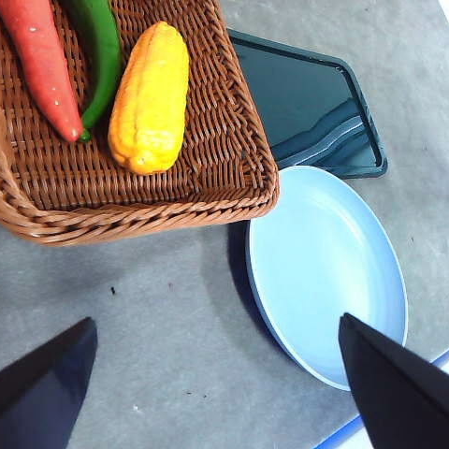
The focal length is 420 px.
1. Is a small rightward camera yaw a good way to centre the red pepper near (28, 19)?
no
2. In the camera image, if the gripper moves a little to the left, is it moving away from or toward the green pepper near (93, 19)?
toward
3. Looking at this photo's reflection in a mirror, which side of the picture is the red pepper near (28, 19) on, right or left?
right
